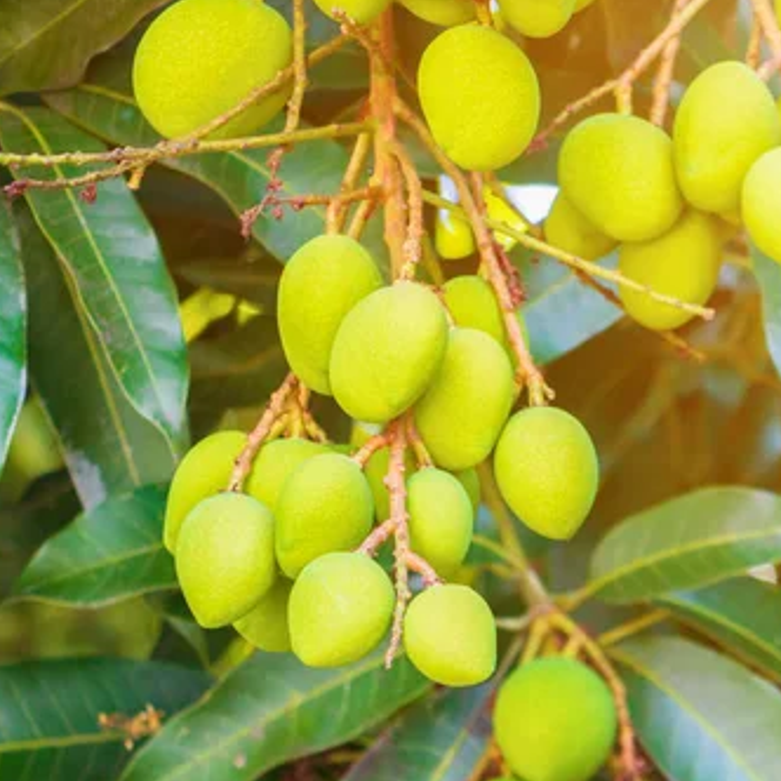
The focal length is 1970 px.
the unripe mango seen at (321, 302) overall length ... 5.3 centimetres.
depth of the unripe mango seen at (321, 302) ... 71.1 centimetres.
